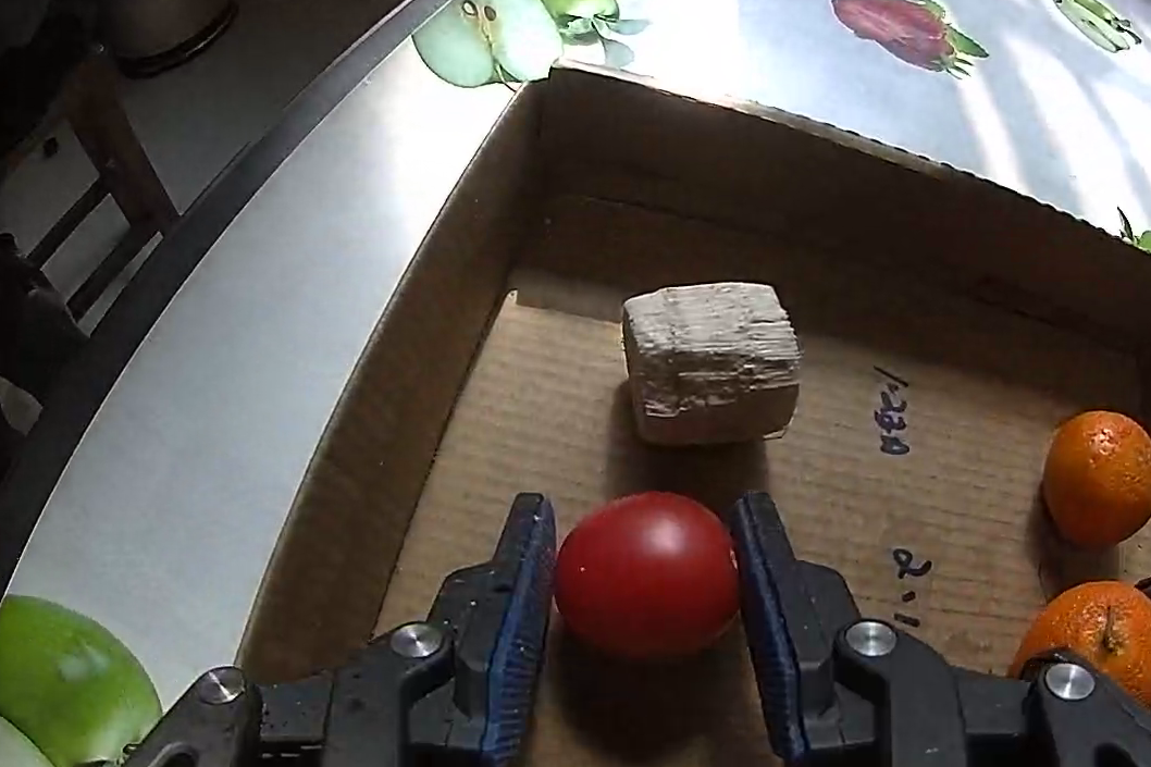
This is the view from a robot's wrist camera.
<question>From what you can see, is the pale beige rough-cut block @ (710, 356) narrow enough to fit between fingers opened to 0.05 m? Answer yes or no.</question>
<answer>yes</answer>
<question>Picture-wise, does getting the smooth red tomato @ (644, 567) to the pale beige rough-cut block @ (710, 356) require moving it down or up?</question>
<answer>up</answer>
